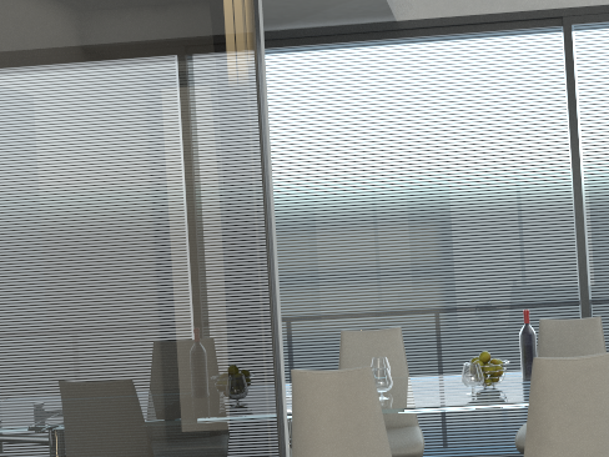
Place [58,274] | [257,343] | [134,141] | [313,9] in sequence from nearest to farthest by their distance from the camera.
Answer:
[58,274], [134,141], [257,343], [313,9]

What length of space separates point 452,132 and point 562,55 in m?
0.78

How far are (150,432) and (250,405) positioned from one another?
81cm

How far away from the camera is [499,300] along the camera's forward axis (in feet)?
21.1

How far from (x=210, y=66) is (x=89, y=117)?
0.85 meters

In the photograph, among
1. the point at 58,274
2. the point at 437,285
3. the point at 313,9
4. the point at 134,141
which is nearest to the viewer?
the point at 58,274

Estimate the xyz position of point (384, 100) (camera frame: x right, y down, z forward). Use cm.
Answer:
(48, -76, 652)

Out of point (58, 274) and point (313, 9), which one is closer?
point (58, 274)

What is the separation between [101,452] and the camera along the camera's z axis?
71.4 inches

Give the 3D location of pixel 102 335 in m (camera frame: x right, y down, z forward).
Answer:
(-0.33, 0.17, 1.85)

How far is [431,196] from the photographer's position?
649 cm

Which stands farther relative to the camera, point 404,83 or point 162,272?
point 404,83

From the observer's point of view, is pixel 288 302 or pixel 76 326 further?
pixel 288 302

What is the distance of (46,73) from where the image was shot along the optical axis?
1.69m

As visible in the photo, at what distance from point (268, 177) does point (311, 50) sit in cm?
350

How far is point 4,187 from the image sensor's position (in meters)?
1.52

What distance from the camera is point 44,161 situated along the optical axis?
65.3 inches

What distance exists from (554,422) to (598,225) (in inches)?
98.0

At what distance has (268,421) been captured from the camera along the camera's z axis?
3070mm

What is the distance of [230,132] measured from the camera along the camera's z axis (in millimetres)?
2830

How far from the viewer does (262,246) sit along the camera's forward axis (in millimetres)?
3132

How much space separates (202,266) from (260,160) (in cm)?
74

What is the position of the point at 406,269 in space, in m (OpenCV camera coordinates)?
(0.60, 0.24, 6.54)
